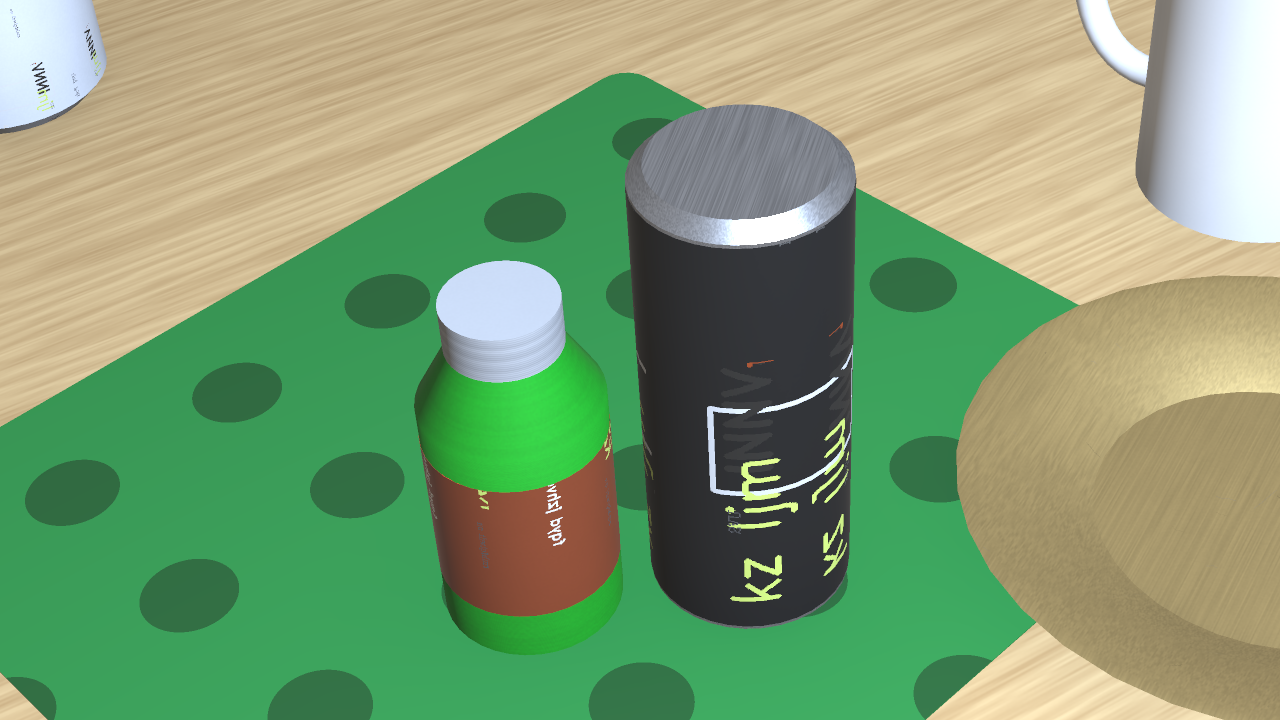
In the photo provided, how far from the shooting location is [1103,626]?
53.1 cm

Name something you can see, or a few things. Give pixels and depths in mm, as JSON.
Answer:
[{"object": "bottle", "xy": [519, 465], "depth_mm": 506}]

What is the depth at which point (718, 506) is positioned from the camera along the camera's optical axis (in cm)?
52.1

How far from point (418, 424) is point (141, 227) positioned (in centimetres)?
22.2

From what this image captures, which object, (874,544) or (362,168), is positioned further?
(362,168)

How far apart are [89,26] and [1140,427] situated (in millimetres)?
392

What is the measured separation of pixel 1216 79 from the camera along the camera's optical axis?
634 millimetres

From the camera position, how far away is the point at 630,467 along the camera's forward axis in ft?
1.976

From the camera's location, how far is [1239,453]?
0.588 m

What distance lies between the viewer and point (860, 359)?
2.074 ft

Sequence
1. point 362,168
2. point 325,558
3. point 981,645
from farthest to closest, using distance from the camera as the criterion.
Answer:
point 362,168 > point 325,558 > point 981,645

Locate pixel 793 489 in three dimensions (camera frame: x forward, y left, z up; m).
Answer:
(0.518, -0.038, -0.032)

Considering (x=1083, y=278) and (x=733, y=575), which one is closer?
(x=733, y=575)

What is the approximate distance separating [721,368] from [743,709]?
9.7 centimetres

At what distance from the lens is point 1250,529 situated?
56.6cm

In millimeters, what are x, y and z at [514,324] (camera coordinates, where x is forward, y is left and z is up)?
(496, 29, 8)

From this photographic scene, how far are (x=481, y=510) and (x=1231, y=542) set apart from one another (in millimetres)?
201

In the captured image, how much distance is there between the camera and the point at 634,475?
600mm
